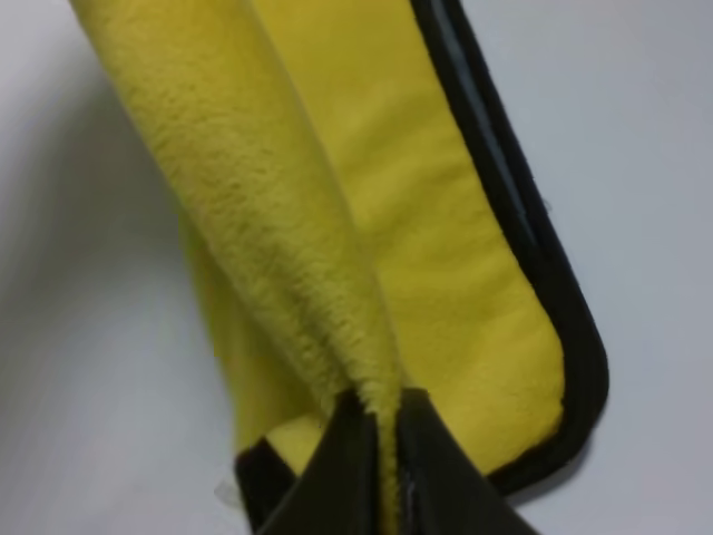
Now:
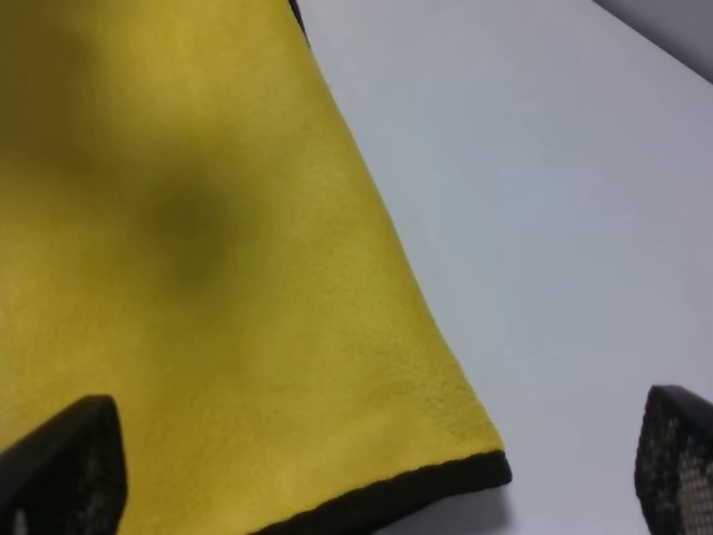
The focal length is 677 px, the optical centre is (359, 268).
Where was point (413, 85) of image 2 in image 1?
[586, 52]
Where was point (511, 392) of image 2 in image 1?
[665, 344]
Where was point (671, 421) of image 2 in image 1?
on the gripper
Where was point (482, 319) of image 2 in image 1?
[641, 275]
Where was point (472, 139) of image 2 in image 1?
[642, 106]
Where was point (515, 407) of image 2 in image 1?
[667, 358]
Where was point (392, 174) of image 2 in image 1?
[561, 135]
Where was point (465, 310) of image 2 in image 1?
[624, 265]
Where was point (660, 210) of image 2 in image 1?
out of view
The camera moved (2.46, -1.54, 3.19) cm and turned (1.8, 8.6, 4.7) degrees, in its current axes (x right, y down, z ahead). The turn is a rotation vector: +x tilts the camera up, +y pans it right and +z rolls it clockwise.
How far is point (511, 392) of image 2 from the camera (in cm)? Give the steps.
Same point in image 1: (665, 344)
Lens distortion: small
Without the rotation = (665, 344) rotated by (-1.8, -8.6, -4.7) degrees = (556, 341)
Parallax in y = 341 - 392 = -51 px
Pixels from centre = 341 - 268 = 73 px
Depth = (focal length × move down - pixels from centre × move ahead) / parallax = (677 × (-1.54) - 73 × 3.19) / (-51) = (-1042.58 - 232.87) / (-51) = -1275.45 / (-51) = 25.0 cm
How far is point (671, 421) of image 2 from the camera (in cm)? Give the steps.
Same point in image 1: it moves with the camera, so can't triangulate
Estimated depth ≈ 10.3 cm
